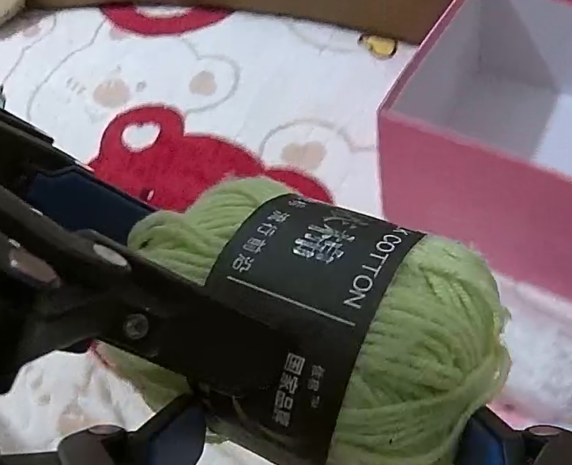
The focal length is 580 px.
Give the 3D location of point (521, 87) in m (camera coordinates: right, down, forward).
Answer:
(0.201, -0.127, 0.469)

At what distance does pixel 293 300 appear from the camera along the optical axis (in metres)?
0.111

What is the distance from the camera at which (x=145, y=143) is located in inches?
19.44

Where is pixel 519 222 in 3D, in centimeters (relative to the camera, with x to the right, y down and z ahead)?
(13.1, -0.7, 31.6)

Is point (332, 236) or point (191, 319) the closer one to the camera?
point (191, 319)

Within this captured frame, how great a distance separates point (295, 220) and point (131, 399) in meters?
0.264

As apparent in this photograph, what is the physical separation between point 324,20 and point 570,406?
0.412 meters

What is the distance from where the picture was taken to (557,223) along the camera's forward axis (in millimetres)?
300

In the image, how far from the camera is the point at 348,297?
0.360ft

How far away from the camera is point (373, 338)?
105 millimetres

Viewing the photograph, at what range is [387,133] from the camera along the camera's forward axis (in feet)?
1.076

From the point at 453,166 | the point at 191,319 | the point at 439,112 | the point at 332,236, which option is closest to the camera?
the point at 191,319

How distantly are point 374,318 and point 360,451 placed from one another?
0.084ft

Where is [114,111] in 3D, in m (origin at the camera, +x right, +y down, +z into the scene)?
(-0.160, -0.113, 0.528)

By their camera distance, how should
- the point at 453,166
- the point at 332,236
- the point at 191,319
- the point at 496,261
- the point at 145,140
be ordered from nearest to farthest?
the point at 191,319
the point at 332,236
the point at 453,166
the point at 496,261
the point at 145,140

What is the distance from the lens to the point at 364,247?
0.389 ft

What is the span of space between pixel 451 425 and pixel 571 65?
0.420 m

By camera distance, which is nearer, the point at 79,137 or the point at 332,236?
the point at 332,236

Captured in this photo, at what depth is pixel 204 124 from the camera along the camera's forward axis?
1.633ft

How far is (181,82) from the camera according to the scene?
1.767 ft

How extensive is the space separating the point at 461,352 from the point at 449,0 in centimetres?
43.0

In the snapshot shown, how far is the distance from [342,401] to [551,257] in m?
0.265

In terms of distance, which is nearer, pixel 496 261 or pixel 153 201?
pixel 496 261
